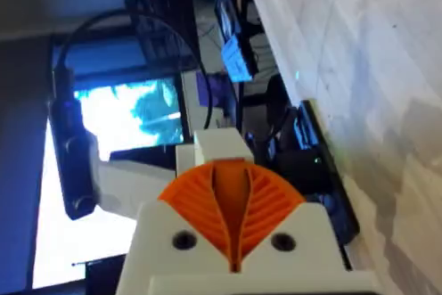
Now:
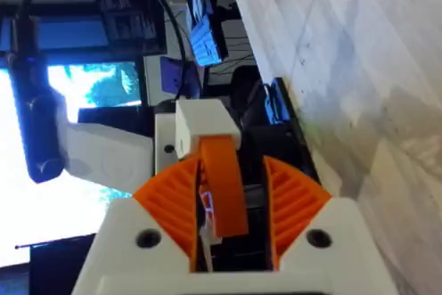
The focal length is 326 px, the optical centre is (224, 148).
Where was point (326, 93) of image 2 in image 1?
[350, 116]
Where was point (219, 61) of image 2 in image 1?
[250, 78]
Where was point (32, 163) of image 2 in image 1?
[68, 201]
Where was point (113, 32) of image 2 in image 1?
[150, 52]
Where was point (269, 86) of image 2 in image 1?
[297, 109]
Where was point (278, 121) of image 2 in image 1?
[307, 146]
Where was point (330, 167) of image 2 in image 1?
[361, 195]
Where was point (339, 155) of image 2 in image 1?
[369, 183]
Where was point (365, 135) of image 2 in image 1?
[393, 166]
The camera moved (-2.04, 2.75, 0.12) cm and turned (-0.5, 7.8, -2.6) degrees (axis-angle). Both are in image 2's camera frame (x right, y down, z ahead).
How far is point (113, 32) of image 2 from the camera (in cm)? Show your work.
Same point in image 1: (150, 52)
Lens distortion: small
Without the rotation = (150, 52) rotated by (0.5, -7.8, 2.6) degrees = (106, 40)
Shift in y = 40 - 32 = 8 px, too small to triangulate
Depth ~ 96.9 cm
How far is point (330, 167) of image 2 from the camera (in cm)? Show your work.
Same point in image 1: (361, 195)
Lens distortion: small
Without the rotation = (361, 195) rotated by (0.5, -7.8, 2.6) degrees = (309, 195)
Shift in y = 195 - 167 = 28 px
Pixels from centre = 195 - 148 = 47 px
Depth = (focal length * move down - pixels from centre * move ahead) / shift = (326 * 2.75 - 47 * 0.12) / 28 = (896.5 - 5.64) / 28 = 890.86 / 28 = 31.8 cm
